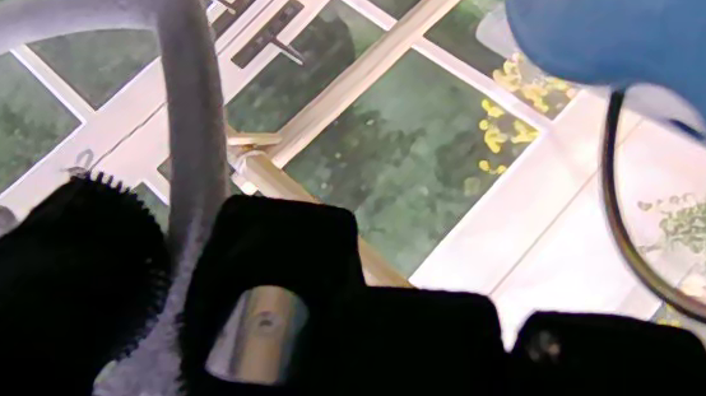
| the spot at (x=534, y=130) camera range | 498 millimetres |
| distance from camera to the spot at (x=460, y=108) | 511 millimetres |
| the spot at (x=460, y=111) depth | 510 millimetres |
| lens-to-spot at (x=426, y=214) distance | 481 millimetres |
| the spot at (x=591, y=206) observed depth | 473 millimetres |
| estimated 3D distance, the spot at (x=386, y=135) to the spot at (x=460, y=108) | 58 millimetres |
